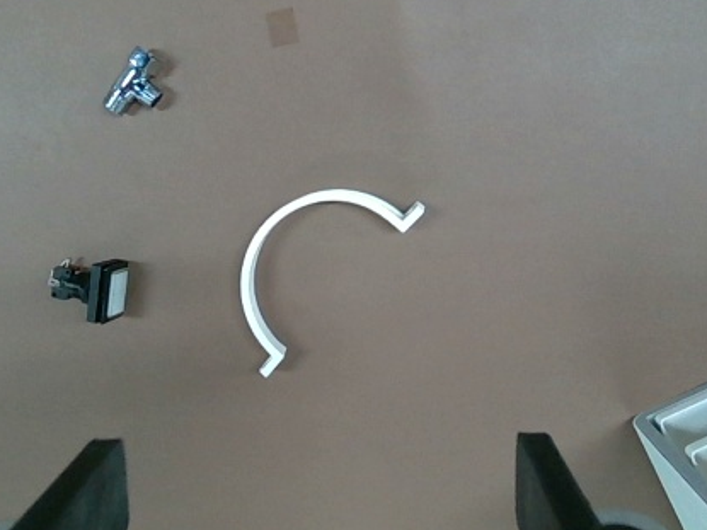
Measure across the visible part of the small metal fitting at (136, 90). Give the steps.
True span ≈ 5.3 cm
Endpoints: (124, 113), (154, 60)
Apparent span = √((154 − 124)² + (113 − 60)²) = 61 px
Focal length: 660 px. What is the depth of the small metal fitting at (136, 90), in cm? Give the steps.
Distance from the camera = focal length × true span / apparent span = 660 × 5.3 / 61 = 57.3 cm
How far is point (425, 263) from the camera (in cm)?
57.3
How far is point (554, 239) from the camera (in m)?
0.570
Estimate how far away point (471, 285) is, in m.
0.574
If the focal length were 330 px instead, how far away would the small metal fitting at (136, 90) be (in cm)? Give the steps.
Distance from the camera = focal length × true span / apparent span = 330 × 5.3 / 61 = 28.7 cm
